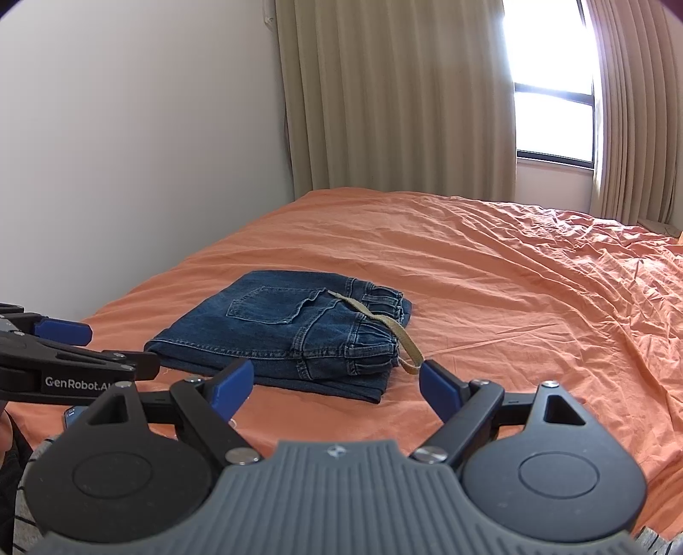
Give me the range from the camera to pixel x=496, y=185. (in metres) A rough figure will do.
1.6
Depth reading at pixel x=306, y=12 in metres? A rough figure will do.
1.5
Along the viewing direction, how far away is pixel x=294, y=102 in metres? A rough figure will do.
1.9
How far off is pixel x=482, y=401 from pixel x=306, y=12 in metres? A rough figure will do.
2.4
